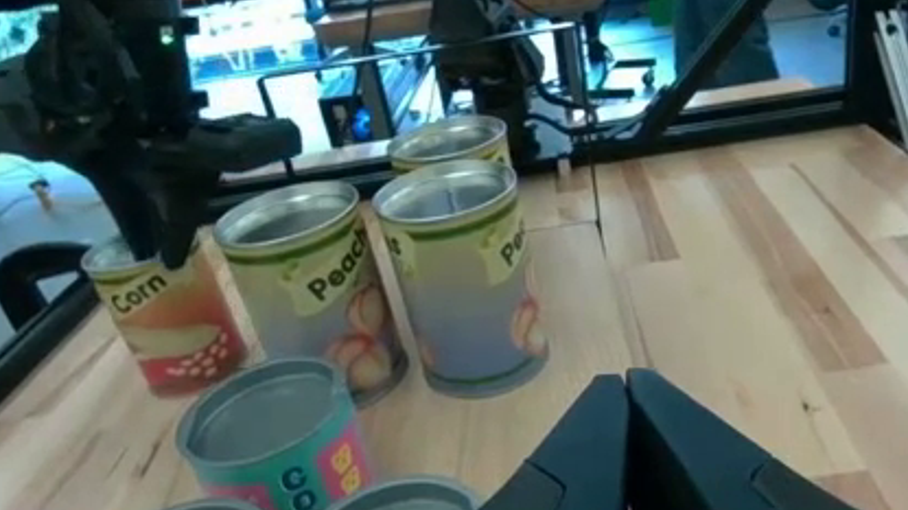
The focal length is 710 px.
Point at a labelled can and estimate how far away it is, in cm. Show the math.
Pixel: (449, 206)
Endpoints: (436, 164), (505, 390)
Apparent size = √((505 - 436)² + (390 - 164)²) = 236 px
Physical size ≈ 11.6 cm
Distance from the camera = focal length · physical size / apparent size = 710 · 11.6 / 236 = 34.9 cm
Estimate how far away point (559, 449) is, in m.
0.077
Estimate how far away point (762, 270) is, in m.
0.503
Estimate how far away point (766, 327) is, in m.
0.445
